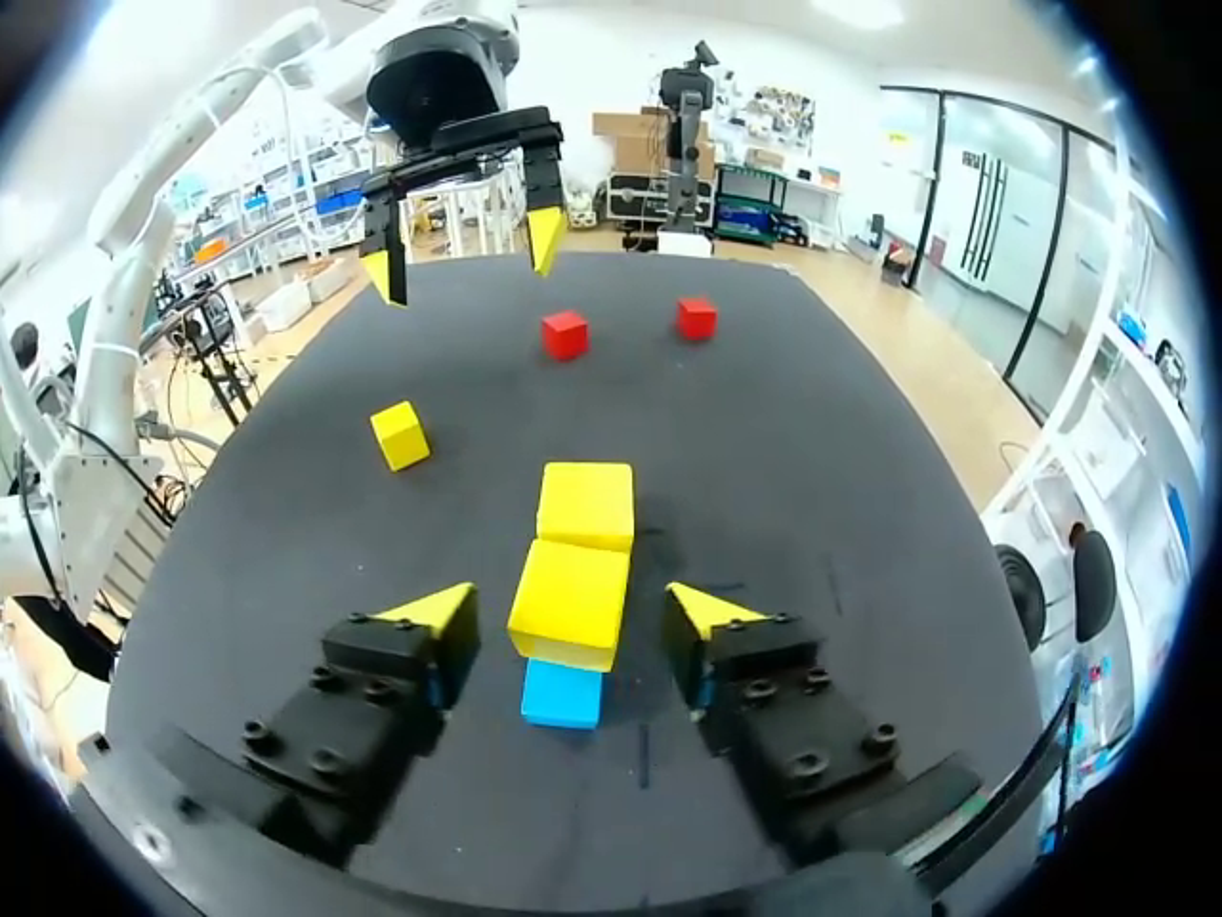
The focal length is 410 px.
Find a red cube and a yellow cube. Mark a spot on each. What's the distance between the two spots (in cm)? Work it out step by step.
Red cube: at (566, 333), depth ~ 33.9 cm
Yellow cube: at (566, 616), depth ~ 10.2 cm
Difference in the image plane ~ 14.3 cm
Depth difference = 33.9 - 10.2 = 23.7 cm
Distance = sqrt(difference in the image plane**2 + depth difference**2) = sqrt(14.3**2 + 23.7**2) = 27.7 cm
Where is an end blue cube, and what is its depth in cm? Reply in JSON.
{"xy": [562, 696], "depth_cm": 13.4}
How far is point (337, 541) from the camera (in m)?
0.21
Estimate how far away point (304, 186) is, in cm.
303.1
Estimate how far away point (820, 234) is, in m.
3.31
